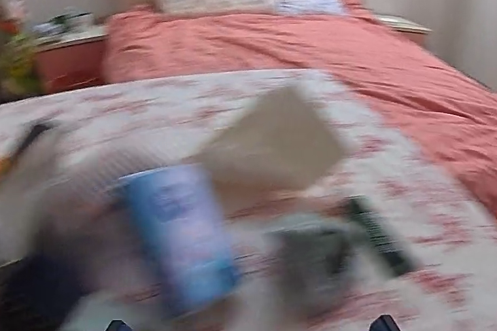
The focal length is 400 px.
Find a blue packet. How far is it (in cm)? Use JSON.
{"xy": [173, 207], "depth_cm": 21.7}
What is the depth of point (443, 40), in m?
2.801
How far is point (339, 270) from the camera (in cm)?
24.0
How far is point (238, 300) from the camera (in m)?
0.243
